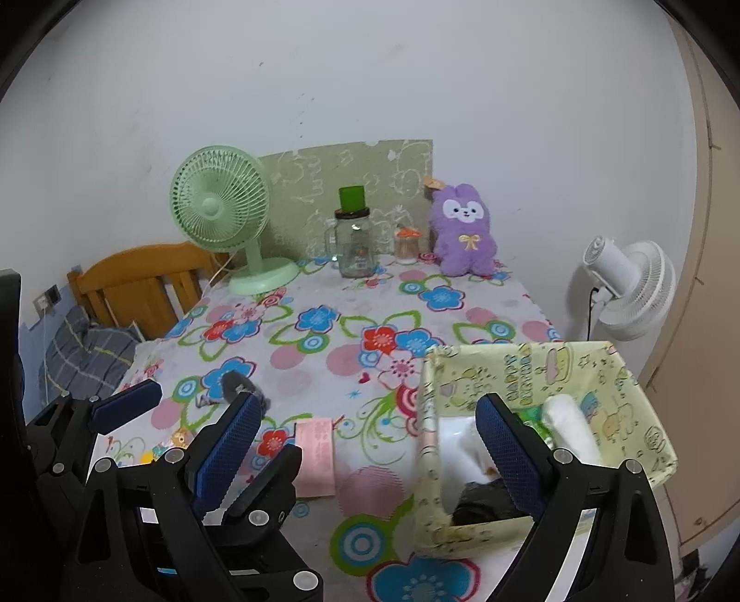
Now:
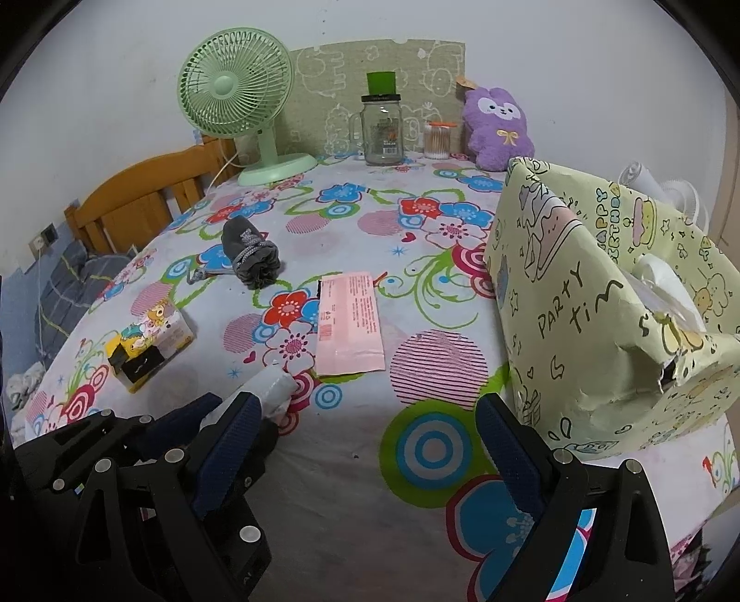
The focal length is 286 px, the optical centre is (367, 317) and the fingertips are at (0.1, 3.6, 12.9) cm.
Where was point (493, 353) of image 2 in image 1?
[410, 483]
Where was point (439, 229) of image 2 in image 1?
[390, 368]
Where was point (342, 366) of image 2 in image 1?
[308, 492]
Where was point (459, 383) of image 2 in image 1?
[382, 504]
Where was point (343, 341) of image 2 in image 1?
[309, 476]
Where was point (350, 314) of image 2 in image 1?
[314, 455]
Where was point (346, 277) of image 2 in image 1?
[313, 422]
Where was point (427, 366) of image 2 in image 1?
[363, 493]
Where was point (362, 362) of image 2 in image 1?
[321, 490]
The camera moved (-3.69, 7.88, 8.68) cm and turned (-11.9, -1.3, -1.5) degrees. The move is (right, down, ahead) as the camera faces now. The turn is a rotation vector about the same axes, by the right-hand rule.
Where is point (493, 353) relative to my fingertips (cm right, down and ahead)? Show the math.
In image 1: (410, 483)
Lens distortion: noticeable, but triangulation still works here
Without the rotation = (410, 483) rotated by (11.9, 1.3, 1.5) degrees = (409, 413)
Disparity in x = 409 - 493 = -84 px
Pixels from centre = 409 - 367 = 42 px
Depth = (focal length * move right - pixels from centre * move ahead) / disparity = (286 * (-3.69) - 42 * 8.68) / (-84) = (-1055.34 - 364.56) / (-84) = -1419.9 / (-84) = 16.9 cm
Right of the camera: about 8.0 cm
Down from the camera: about 2.3 cm
Offset = (right, down, depth) - fingertips = (8.0, 2.3, 16.9) - (0.1, 3.6, 12.9) = (7.9, -1.3, 4.0) cm
Is that point where the fingertips would close? no
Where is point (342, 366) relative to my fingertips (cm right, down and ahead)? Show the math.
In image 1: (308, 492)
Lens distortion: too large to triangulate
Estimated depth: about 15.9 cm
Right of the camera = (x - centre x) * depth / focal length = (342 - 367) * 15.9 / 286 = -1.4 cm
Down from the camera = (y - centre y) * depth / focal length = (366 - 317) * 15.9 / 286 = 2.7 cm
Offset = (right, down, depth) - fingertips = (-1.4, 2.7, 15.9) - (0.1, 3.6, 12.9) = (-1.5, -0.9, 3.0) cm
Is that point where the fingertips would close? no
